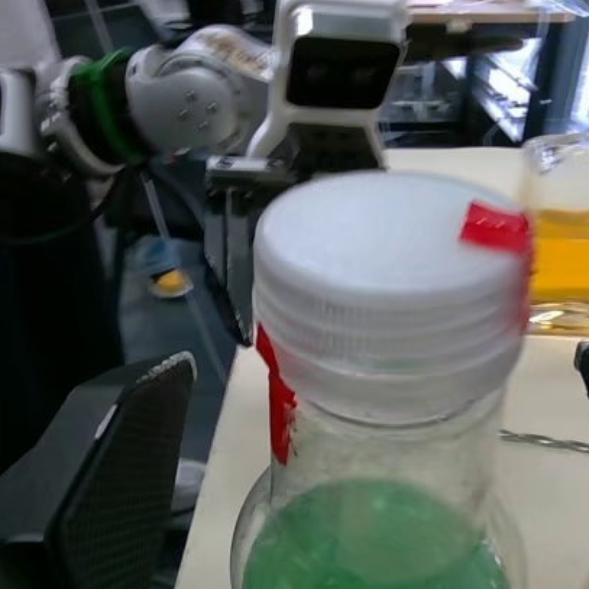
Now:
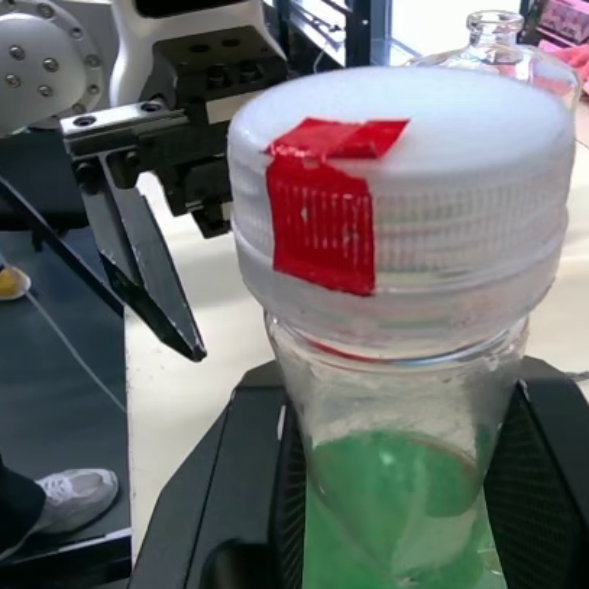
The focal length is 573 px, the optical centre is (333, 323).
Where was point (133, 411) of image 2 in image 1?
[227, 385]
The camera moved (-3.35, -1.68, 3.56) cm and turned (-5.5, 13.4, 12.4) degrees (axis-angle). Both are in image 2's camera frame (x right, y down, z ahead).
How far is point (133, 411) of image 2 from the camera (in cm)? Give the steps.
In image 1: (227, 385)
Lens distortion: small
With the camera's turn undone = (227, 385) rotated by (5.5, -13.4, -12.4) degrees = (93, 370)
Parallax in y = 370 - 411 = -41 px
Pixels from centre = 370 - 323 = 47 px
Depth = (focal length · move down - pixels from centre · move ahead) / parallax = (573 · (-1.68) - 47 · 3.56) / (-41) = (-962.64 - 167.32) / (-41) = -1129.96 / (-41) = 27.6 cm
